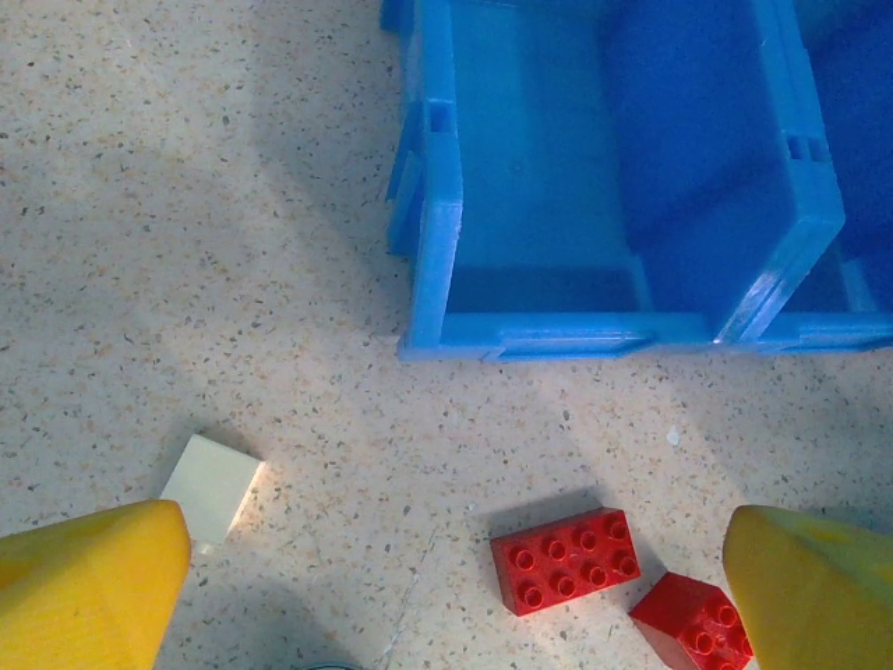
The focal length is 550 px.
On the image's horizontal axis, does the lone white brick at (209, 486) fall left or right of the smaller red brick at (691, 621)?

left

In the picture, would the flat red brick at (565, 559) be moved right or left to get to the lone white brick at (209, 486)?

left

Looking at the picture, is the smaller red brick at (691, 621) down or up from the lone white brick at (209, 486)? Just say which.

down

